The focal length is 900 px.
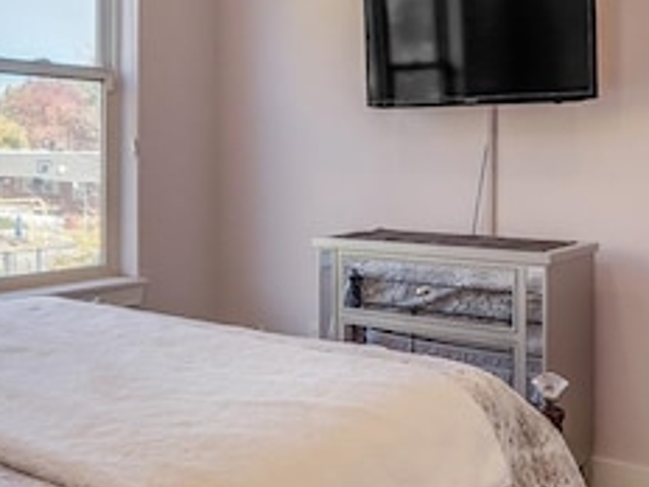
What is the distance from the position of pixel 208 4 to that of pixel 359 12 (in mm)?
818

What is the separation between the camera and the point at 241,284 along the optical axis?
412 centimetres

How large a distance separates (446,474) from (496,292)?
1482mm

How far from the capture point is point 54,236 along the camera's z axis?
362 centimetres

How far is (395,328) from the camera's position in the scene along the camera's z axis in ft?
10.4

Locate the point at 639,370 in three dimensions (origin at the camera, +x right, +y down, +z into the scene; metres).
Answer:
(1.05, 0.42, 3.06)

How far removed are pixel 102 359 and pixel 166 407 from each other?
0.38 metres

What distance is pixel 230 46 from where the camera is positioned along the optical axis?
406 cm

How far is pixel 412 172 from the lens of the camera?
11.6 feet

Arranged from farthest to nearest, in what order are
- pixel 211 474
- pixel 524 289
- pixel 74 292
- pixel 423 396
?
pixel 74 292, pixel 524 289, pixel 423 396, pixel 211 474

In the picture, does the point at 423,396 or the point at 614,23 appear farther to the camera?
the point at 614,23

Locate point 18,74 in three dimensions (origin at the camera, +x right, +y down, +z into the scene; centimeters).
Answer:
(-118, -66, 343)

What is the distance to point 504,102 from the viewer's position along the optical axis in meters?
3.08

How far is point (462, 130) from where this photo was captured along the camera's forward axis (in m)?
3.37

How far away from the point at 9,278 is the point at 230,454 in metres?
2.43

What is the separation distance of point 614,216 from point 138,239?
1.93 meters

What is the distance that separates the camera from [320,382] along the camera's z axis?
63.9 inches

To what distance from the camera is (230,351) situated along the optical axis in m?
1.89

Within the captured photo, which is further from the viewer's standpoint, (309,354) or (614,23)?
(614,23)

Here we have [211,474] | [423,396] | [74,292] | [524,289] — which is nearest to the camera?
[211,474]

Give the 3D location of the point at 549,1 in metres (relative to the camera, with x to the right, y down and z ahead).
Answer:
(0.75, -0.81, 2.93)

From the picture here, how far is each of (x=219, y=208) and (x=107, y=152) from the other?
2.02 ft

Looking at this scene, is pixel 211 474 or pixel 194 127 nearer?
pixel 211 474
